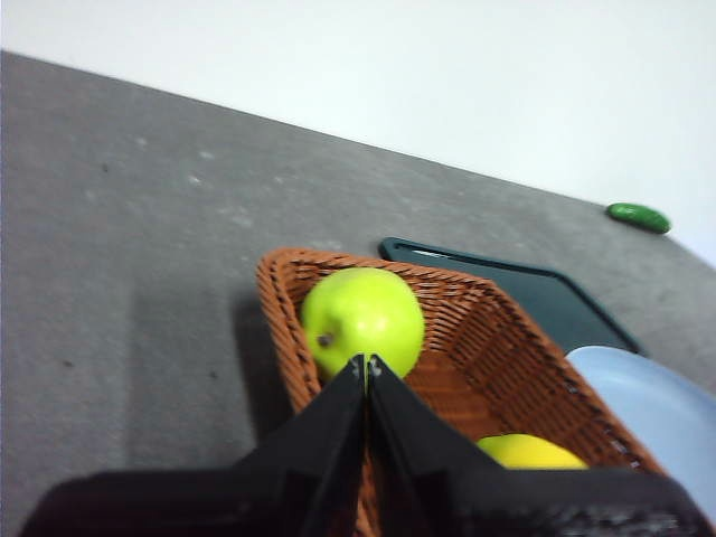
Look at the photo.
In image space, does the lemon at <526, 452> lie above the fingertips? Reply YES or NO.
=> NO
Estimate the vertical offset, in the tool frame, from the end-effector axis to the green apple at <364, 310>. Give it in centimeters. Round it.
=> Down 4 cm
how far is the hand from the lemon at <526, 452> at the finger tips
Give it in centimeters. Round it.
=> 14 cm
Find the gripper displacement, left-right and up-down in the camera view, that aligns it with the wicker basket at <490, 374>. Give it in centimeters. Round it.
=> Right 9 cm, down 12 cm
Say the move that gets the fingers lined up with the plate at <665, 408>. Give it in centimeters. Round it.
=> Right 27 cm, down 20 cm
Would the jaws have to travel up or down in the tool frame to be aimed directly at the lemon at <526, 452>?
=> Down
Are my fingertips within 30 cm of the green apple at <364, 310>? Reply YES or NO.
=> YES
